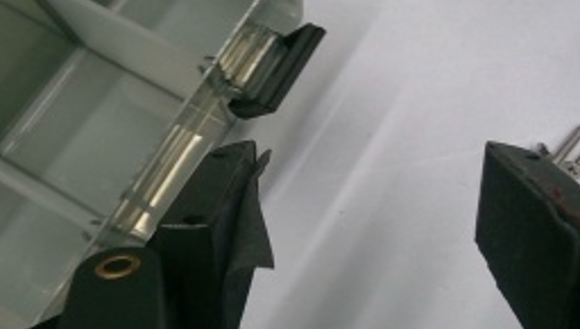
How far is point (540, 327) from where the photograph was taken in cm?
7.6

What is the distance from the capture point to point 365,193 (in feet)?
0.518

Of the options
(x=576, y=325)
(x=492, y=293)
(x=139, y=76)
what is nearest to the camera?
(x=576, y=325)

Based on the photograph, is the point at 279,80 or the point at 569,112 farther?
the point at 569,112

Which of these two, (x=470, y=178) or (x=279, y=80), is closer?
(x=279, y=80)

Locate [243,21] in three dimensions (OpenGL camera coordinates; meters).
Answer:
(-0.012, 0.037, -0.128)

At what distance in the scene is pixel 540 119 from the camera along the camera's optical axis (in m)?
0.162

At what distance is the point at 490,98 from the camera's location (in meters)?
0.165

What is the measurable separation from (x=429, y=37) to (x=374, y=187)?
5.9 cm

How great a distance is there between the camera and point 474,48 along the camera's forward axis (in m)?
0.171

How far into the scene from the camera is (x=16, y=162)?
0.544 ft

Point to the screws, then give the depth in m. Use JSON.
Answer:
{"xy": [572, 141], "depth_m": 0.158}

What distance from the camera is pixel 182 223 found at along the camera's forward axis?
0.238 feet

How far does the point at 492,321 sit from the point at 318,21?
11.5cm

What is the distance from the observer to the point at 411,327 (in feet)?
0.478

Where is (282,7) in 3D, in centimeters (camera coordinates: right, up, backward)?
(-0.2, 4.5, -14.0)

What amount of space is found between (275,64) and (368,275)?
0.069m
